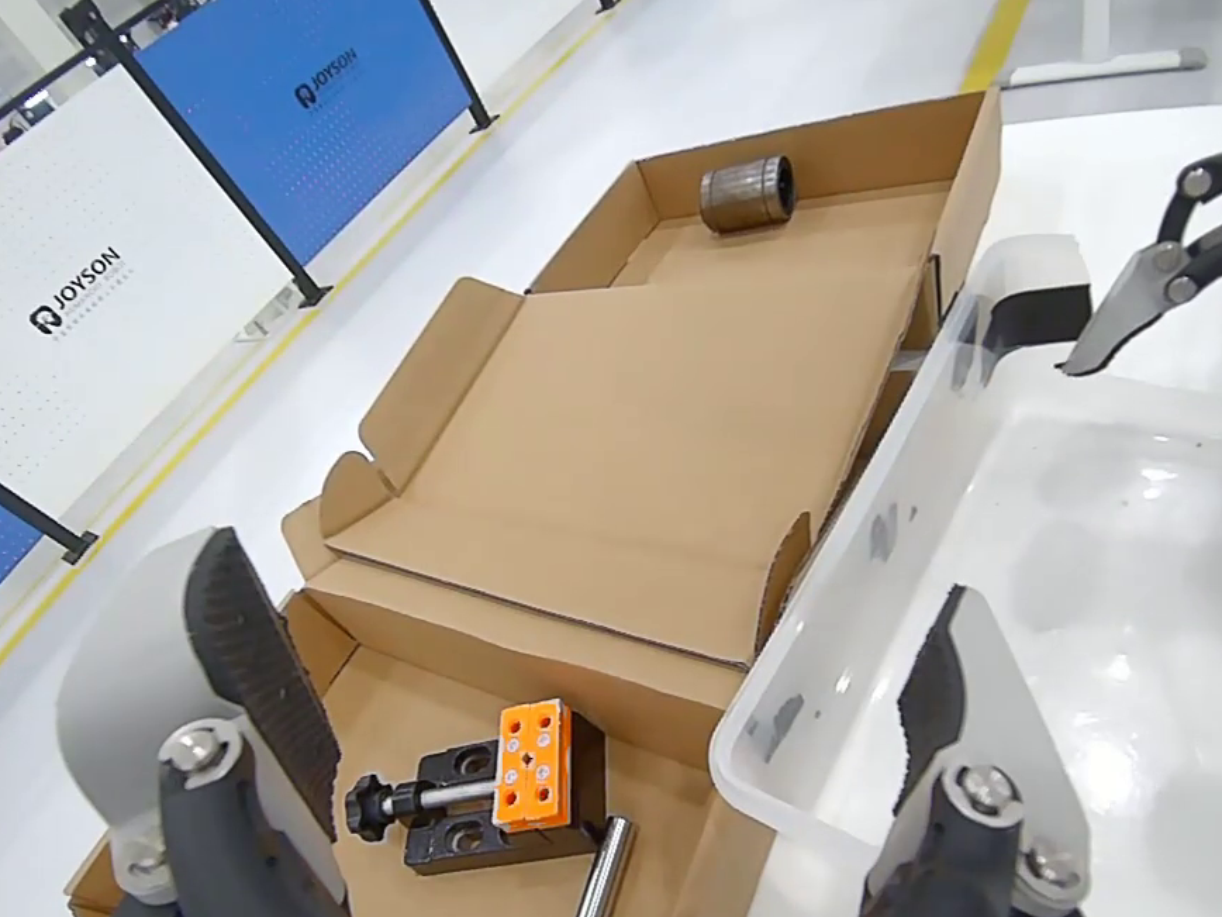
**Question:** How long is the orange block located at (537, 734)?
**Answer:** It's about 0.056 m long.

